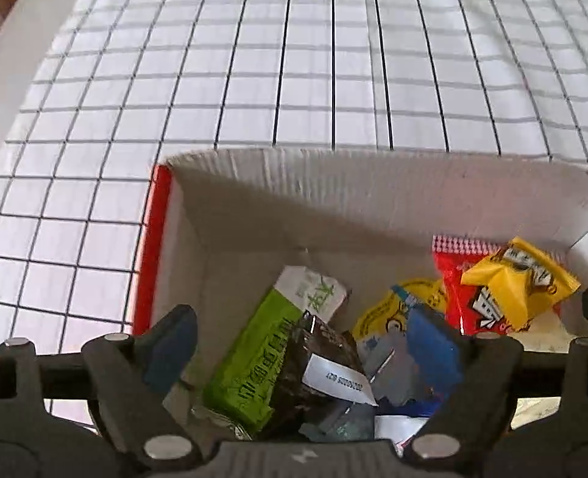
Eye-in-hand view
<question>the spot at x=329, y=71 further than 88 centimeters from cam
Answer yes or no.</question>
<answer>No.</answer>
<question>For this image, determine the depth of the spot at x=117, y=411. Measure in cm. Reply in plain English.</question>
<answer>The camera is 7.0 centimeters from the spot at x=117, y=411.</answer>
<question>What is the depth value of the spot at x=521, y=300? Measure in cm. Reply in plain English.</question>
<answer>About 22.3 centimeters from the camera.</answer>
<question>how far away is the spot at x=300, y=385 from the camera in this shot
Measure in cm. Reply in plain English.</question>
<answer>It's 23.4 centimeters away.</answer>
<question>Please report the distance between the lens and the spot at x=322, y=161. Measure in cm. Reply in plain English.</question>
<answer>22.6 centimeters, roughly.</answer>
